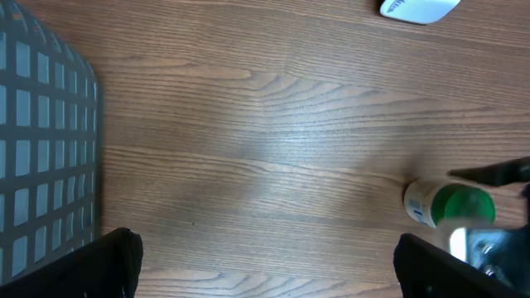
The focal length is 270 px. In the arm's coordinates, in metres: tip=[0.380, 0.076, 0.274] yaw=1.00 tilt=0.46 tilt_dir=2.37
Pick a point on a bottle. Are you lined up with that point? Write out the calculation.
Bottle: pixel (448, 205)
Spot straight below the gripper: (245, 173)
Offset right in the picture ≈ 0.228 m
Offset up in the picture ≈ -0.028 m
Picture right, in the arm's axes = (cos(yaw), sin(yaw)) = (cos(1.00), sin(1.00)) = (0.540, 0.841)
Picture up, in the arm's axes = (-sin(yaw), cos(yaw)) = (-0.841, 0.540)
Move = offset right × picture right + offset up × picture up = 0.228 × (0.540, 0.841) + (-0.028) × (-0.841, 0.540) = (0.147, 0.177) m
Target = tip + move = (0.380, 0.076) + (0.147, 0.177) = (0.527, 0.253) m
Length of the move = √(0.147² + 0.177²) = 0.230 m
Lined up (within 0.02 m)? 0.230 ≥ 0.02, so no
